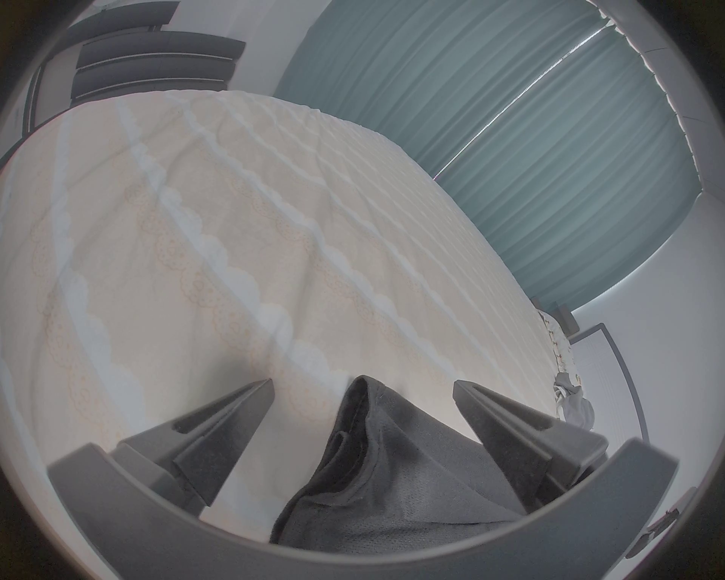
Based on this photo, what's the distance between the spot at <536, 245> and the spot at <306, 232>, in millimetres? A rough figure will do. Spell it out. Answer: one thousand seven hundred thirty-five millimetres
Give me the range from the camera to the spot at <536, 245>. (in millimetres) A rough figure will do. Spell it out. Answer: one thousand one hundred sixty-three millimetres
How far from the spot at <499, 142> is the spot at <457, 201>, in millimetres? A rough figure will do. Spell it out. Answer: five hundred fourteen millimetres
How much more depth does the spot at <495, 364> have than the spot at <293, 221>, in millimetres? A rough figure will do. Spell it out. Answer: eighty-nine millimetres
